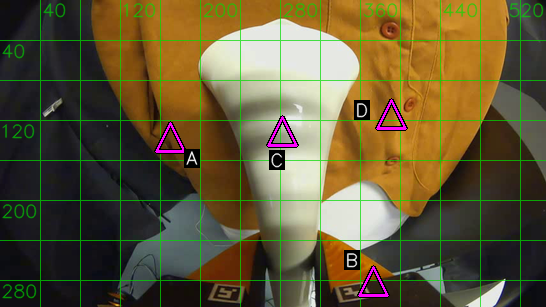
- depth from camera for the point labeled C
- 11.5 cm
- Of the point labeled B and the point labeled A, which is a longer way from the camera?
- the point labeled A
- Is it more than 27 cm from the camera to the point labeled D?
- no
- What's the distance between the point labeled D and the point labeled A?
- 19.8 cm
